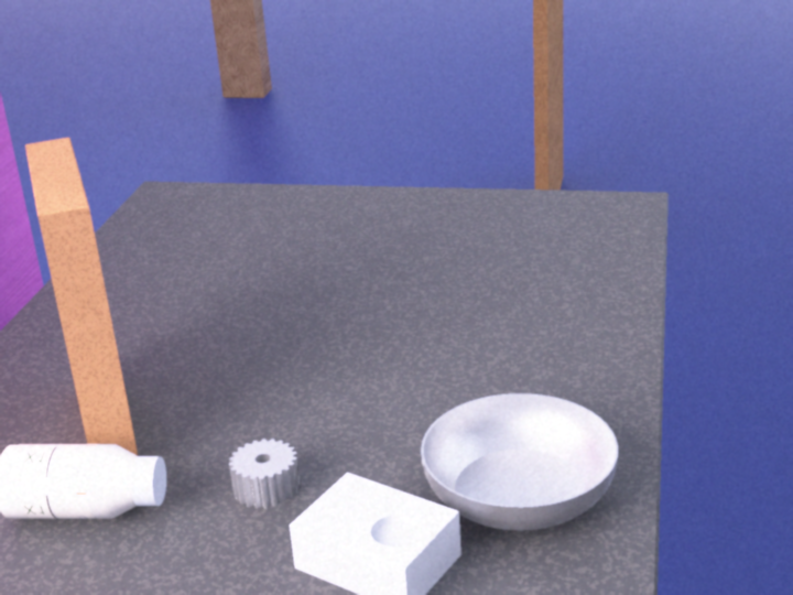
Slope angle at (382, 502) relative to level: 0°
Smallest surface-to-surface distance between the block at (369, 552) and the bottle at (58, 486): 0.098m
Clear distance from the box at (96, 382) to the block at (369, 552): 0.149m
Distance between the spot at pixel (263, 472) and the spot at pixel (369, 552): 0.114m
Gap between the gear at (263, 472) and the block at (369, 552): 0.042m
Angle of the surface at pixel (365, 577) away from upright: 0°
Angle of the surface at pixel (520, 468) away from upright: 90°
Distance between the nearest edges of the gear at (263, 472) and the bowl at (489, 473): 0.080m
